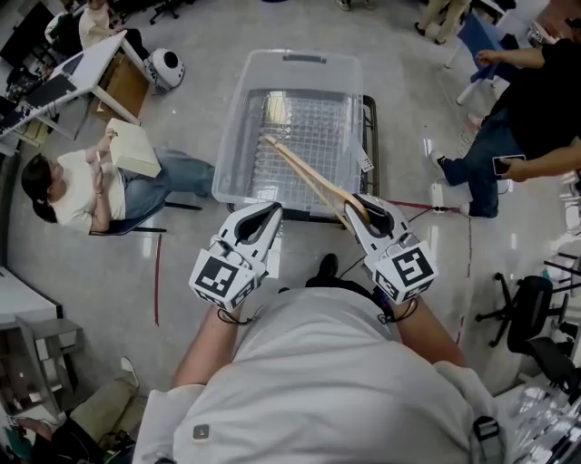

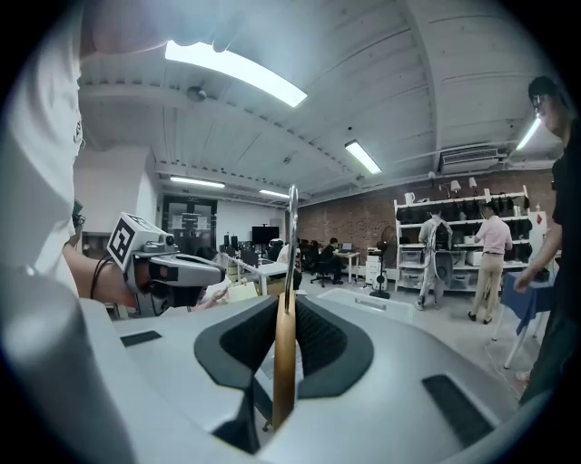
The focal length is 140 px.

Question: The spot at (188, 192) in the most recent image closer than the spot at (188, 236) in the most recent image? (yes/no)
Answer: yes

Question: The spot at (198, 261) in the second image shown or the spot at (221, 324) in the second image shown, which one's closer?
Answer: Going with the spot at (221, 324) in the second image shown.

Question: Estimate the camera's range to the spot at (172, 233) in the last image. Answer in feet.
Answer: Its depth is about 11.8 ft.

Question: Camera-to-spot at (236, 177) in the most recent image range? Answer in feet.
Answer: Roughly 10.9 ft from the viewpoint.

